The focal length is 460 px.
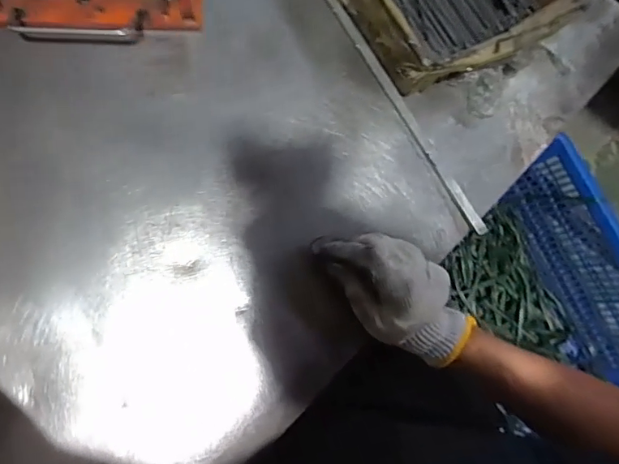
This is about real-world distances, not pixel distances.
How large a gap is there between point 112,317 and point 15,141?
7.90 inches

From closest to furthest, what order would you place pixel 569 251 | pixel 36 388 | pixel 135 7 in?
pixel 36 388
pixel 135 7
pixel 569 251

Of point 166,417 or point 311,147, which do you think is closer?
point 166,417

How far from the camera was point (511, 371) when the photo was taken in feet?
1.39

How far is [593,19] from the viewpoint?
53.1 cm

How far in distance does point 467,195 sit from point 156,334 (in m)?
0.33

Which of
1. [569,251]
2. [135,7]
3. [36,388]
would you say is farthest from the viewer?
[569,251]

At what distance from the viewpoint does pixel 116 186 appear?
43.2cm

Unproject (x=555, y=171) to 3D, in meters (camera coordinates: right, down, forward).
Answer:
(0.489, -0.127, 1.022)

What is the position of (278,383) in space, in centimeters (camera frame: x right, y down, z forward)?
(-3.2, 14.2, 44.7)

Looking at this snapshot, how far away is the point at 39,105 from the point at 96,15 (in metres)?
0.11

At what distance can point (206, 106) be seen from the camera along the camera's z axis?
0.45 metres

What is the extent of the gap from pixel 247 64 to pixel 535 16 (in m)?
0.27

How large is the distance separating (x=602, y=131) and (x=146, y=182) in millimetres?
1235

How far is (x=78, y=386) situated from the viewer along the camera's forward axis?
1.333ft

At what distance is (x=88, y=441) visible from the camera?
0.40 m

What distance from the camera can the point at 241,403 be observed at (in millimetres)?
437

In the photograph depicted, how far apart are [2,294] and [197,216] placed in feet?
0.65

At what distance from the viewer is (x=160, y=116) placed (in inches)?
17.31

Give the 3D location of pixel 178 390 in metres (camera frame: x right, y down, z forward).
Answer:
(-0.124, 0.147, 0.426)

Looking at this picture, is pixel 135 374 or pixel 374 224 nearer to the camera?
pixel 135 374

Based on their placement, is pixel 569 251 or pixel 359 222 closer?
pixel 359 222

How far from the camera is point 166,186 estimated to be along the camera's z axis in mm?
440
